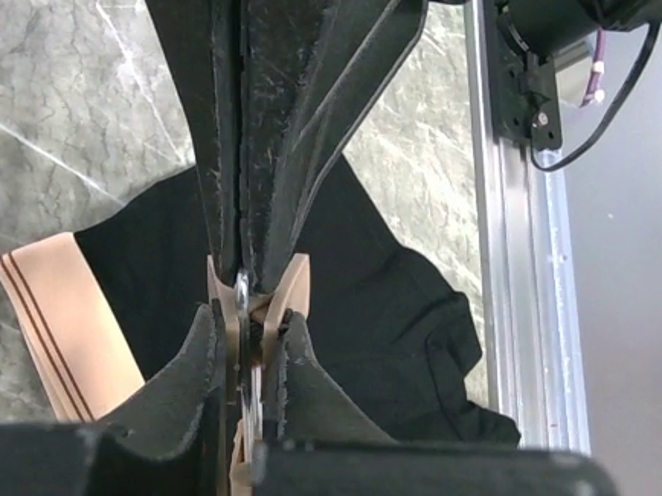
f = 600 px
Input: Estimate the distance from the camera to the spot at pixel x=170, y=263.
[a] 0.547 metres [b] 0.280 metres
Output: [b]
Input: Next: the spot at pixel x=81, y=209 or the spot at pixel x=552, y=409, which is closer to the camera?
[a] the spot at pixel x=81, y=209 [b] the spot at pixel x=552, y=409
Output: [a]
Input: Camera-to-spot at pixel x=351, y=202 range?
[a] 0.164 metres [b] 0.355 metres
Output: [b]
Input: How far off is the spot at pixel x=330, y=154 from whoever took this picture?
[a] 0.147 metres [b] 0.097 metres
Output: [a]
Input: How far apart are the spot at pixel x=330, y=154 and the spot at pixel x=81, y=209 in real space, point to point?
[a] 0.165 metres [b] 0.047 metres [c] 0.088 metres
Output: [a]
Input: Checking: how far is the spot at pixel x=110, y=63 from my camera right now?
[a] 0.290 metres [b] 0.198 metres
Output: [a]
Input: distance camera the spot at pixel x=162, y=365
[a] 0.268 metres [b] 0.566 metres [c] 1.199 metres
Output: [a]
